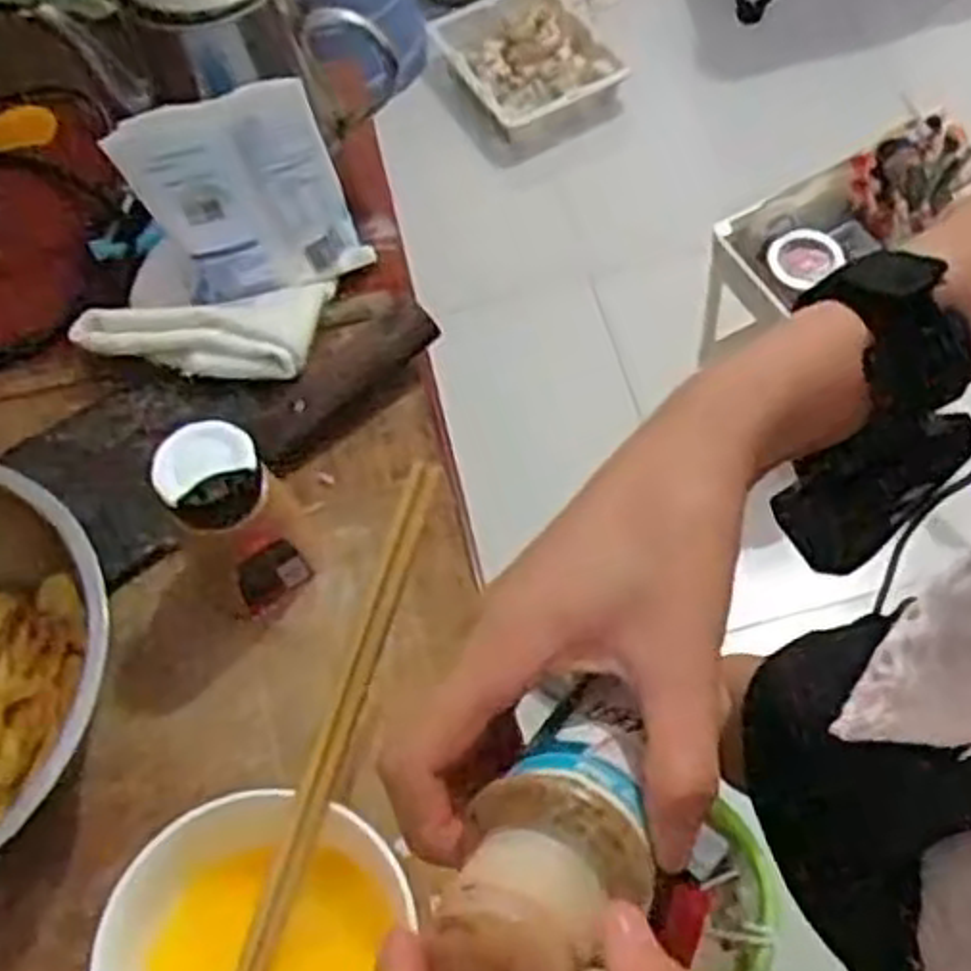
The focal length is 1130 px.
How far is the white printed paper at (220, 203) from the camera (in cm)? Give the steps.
Edges: (194, 103), (275, 291)
Real size ≈ 11.9 cm
Size in the image = √((275 - 194)² + (291 - 103)²) = 205 px
Distance from the camera = focal length × real size / size in the image = 1130 × 11.9 / 205 = 65.6 cm
